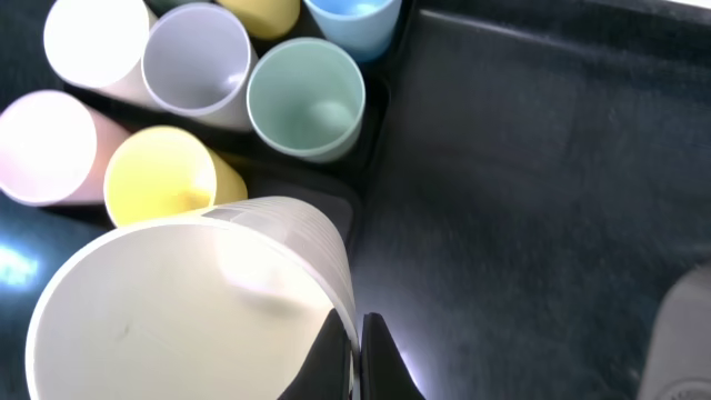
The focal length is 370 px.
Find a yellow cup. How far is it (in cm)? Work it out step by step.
Pixel: (161, 177)
Edge pixels: (103, 184), (220, 158)
Span in pixels = √((220 − 103)² + (184 − 158)²) = 120 px
Actual span ≈ 8.0 cm
Distance from the camera = focal length × actual span ÷ span in pixels = 370 × 8.0 ÷ 120 = 24.7 cm
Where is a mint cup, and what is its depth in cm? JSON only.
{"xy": [306, 99], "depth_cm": 28.3}
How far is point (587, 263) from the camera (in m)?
0.296
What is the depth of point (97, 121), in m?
0.247
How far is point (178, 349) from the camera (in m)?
0.126
